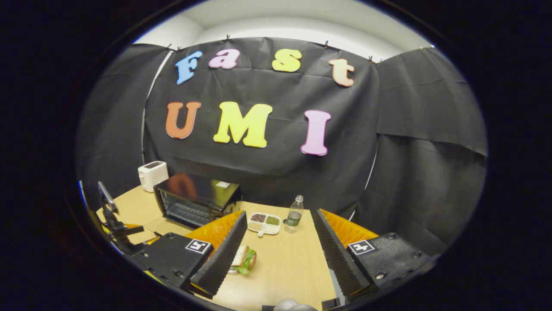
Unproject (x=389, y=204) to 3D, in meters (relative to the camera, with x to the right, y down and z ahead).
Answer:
(0.594, 0.274, 0.518)

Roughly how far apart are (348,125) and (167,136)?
127.5 centimetres

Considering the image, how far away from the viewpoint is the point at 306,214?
0.710m

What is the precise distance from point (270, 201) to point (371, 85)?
114.5 cm

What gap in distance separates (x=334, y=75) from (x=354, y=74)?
167mm

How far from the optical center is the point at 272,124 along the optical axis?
0.788 meters

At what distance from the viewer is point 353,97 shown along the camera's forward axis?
69.9 cm

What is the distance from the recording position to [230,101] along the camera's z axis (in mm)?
781

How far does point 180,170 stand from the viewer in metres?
0.845

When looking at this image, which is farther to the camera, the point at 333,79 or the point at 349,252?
the point at 333,79

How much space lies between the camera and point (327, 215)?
5.02 inches

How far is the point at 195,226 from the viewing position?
1.491 ft

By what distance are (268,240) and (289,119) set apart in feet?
2.335

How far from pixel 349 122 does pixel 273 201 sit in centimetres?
73.7

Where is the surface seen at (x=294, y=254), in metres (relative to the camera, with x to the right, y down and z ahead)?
(0.065, 0.421, 0.417)

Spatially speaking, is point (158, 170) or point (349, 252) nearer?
point (349, 252)

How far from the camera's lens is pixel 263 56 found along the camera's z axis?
71.9 cm

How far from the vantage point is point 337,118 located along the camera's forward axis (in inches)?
29.01

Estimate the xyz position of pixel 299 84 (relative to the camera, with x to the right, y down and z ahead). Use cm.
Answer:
(13.8, -51.7, 73.7)

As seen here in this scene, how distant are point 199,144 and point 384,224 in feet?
4.107

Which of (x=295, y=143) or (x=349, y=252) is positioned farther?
(x=295, y=143)
